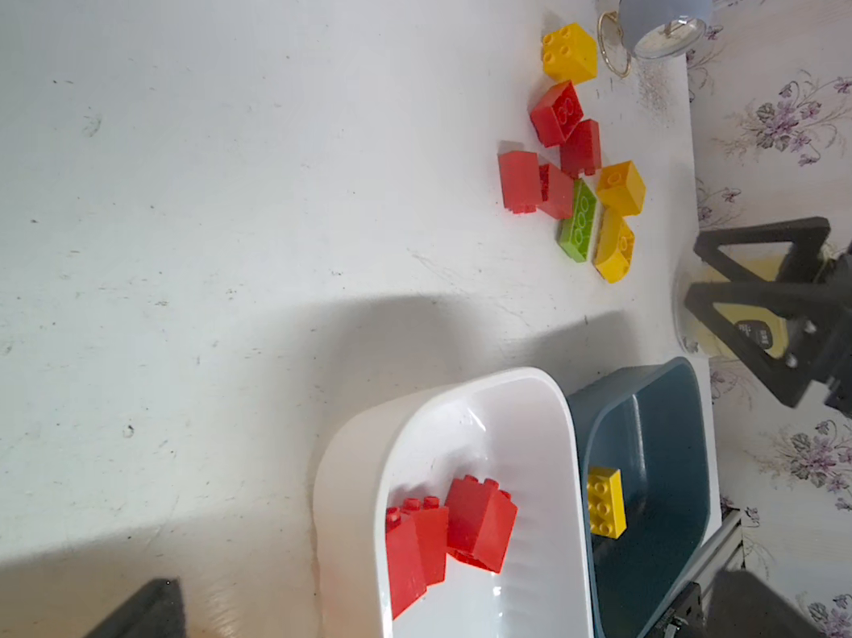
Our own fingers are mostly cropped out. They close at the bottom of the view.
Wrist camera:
<question>How far am I from the small lime green lego near (578, 225), measured at the fingertips? In metres, please. Answer in JSON.</question>
<answer>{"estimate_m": 0.415}</answer>
